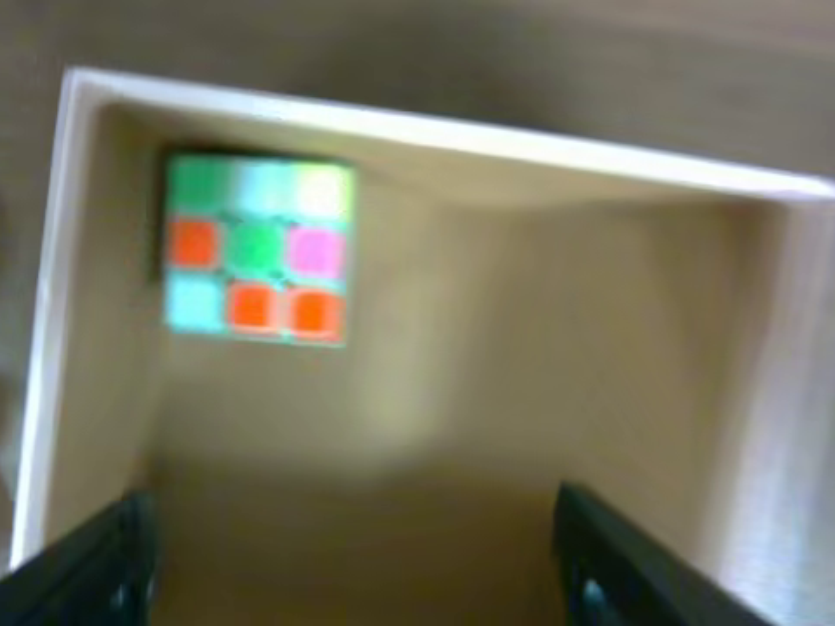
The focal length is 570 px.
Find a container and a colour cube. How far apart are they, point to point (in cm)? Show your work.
Container: at (607, 286), depth ~ 23.5 cm
Colour cube: at (260, 211), depth ~ 18.0 cm
Gap in the image plane ~ 13.9 cm
Depth gap = 23.5 - 18.0 = 5.5 cm
Distance = sqrt(gap in the image plane**2 + depth gap**2) = sqrt(13.9**2 + 5.5**2) = 14.9 cm
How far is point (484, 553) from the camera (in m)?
0.244
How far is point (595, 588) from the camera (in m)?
0.078
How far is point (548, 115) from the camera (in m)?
0.232
